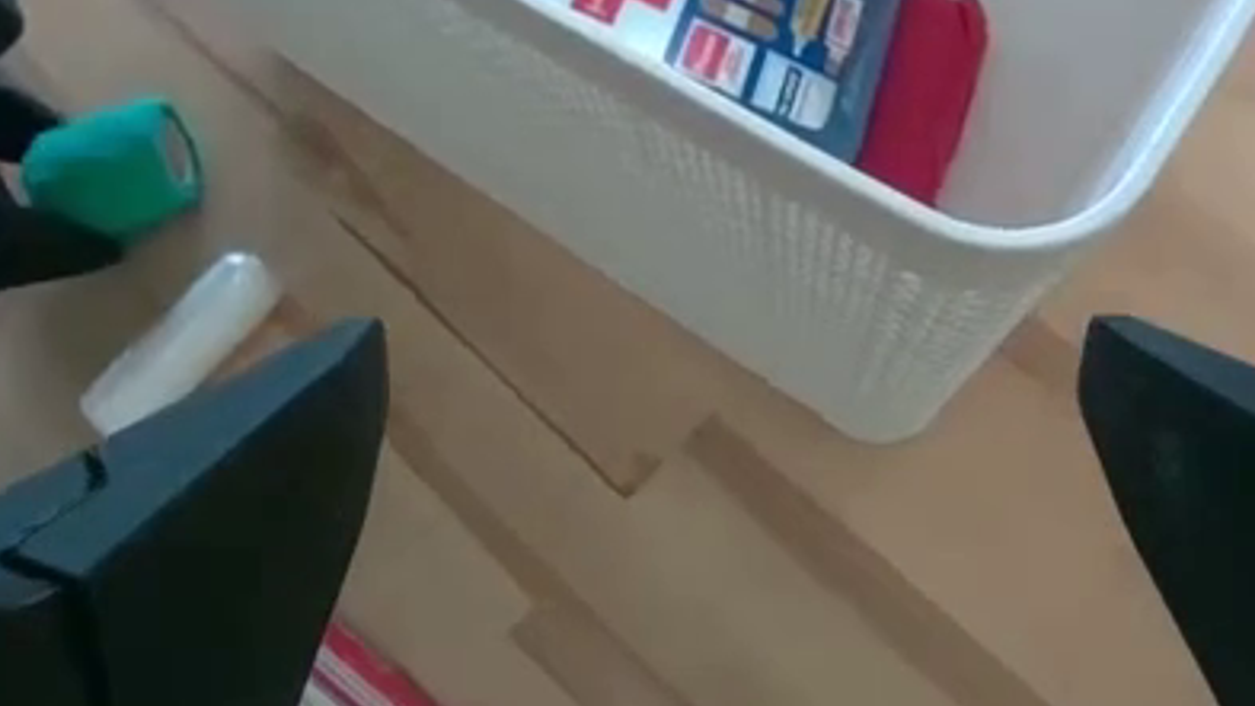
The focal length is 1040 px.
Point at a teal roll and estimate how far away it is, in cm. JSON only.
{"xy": [119, 161], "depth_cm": 37.9}
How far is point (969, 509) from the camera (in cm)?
34.0
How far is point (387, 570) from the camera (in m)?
0.345
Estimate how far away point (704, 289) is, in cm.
28.9
